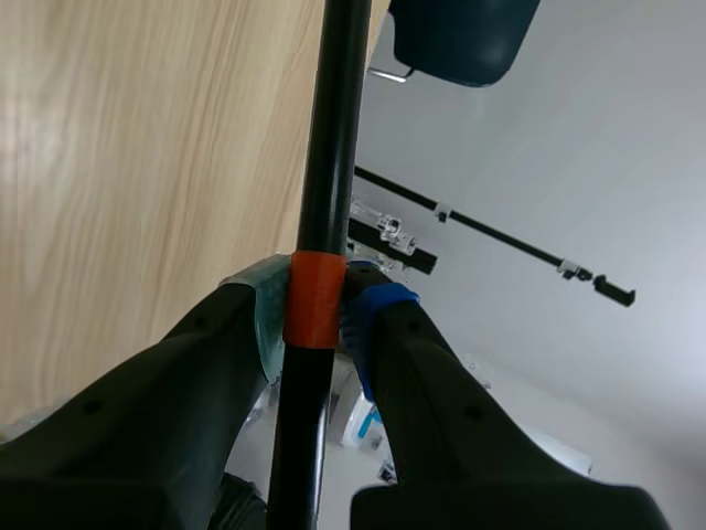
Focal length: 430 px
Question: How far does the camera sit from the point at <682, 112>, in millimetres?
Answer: 1055 mm

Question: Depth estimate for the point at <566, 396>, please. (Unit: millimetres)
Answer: 2258 mm

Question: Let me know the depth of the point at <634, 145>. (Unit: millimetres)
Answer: 1168 mm

